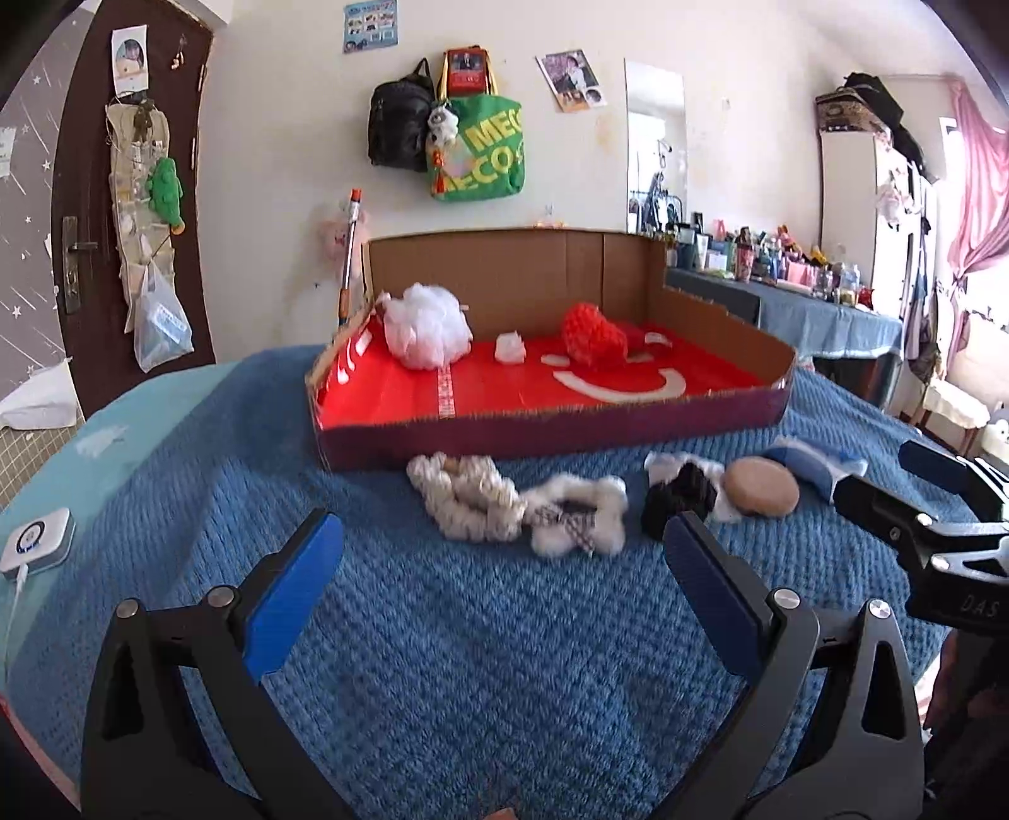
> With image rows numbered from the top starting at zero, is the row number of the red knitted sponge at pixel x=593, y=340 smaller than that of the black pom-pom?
yes
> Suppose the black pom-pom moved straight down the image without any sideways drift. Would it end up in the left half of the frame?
no
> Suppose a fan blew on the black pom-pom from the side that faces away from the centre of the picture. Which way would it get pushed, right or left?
left
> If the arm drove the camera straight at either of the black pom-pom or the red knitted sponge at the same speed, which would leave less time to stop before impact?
the black pom-pom
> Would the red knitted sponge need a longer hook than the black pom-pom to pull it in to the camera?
yes
